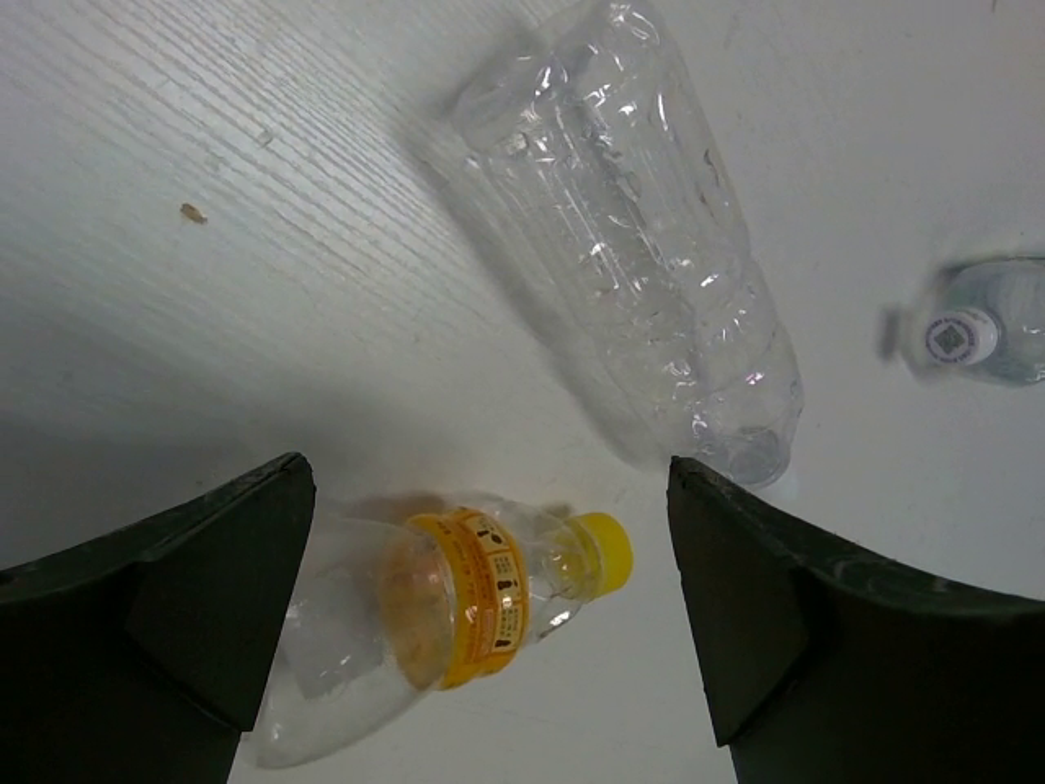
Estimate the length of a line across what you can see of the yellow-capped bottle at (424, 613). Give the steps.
Actual span ≈ 5.7 cm
Edge pixels: (380, 523), (459, 685)
Apparent span = √((459 − 380)² + (685 − 523)²) = 180 px
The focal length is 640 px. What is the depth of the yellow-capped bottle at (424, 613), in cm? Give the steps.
Depth = focal length × actual span ÷ apparent span = 640 × 5.7 ÷ 180 = 20.3 cm
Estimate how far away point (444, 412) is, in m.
0.232
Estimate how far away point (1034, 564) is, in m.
0.579
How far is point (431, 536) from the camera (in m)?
0.203
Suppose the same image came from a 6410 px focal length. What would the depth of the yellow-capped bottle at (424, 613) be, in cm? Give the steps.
Depth = focal length × actual span ÷ apparent span = 6410 × 5.7 ÷ 180 = 203.0 cm
